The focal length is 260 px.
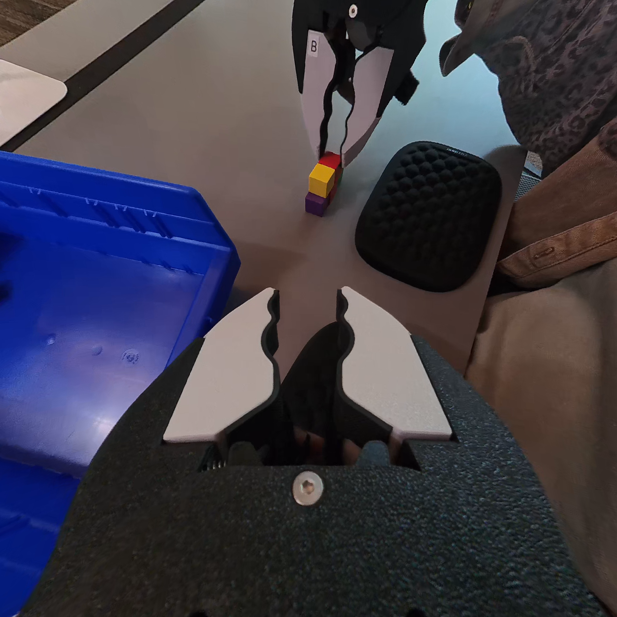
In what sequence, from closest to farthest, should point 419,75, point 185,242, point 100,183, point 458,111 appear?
1. point 100,183
2. point 185,242
3. point 458,111
4. point 419,75

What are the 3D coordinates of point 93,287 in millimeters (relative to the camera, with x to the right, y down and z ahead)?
(-207, -21, 250)

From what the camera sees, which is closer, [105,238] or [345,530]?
[345,530]

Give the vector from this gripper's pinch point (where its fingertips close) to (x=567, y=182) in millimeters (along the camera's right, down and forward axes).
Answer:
(239, -108, 94)

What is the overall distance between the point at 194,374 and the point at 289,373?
139 millimetres

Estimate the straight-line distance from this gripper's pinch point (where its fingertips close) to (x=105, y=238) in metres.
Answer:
0.213

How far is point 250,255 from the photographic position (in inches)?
10.52

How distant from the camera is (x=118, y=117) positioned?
13.37 inches

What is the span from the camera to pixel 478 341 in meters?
0.237

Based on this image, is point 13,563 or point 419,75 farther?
point 419,75

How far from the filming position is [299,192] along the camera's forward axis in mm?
298

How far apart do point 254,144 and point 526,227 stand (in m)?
0.332

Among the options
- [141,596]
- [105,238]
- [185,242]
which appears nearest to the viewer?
[141,596]

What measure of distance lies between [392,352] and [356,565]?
0.057 metres

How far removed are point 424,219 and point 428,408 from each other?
0.788 ft

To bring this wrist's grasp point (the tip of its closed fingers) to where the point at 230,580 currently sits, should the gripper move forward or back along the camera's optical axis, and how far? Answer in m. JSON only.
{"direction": "back", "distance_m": 0.105}

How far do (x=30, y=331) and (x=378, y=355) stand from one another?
0.312 metres

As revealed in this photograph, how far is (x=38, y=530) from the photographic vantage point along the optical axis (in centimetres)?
13.8

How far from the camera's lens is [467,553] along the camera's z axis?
0.136 feet

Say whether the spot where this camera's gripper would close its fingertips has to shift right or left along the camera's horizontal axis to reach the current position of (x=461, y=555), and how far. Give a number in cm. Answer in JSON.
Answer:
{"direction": "right", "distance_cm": 2.5}

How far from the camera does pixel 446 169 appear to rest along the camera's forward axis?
283 mm

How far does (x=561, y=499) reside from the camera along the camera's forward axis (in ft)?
0.553

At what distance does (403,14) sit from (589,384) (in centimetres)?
28.1

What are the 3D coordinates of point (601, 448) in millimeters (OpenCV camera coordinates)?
(182, 87, 161)

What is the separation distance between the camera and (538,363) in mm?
209

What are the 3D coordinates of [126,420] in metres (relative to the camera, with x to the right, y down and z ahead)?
(-0.047, 0.029, 0.067)
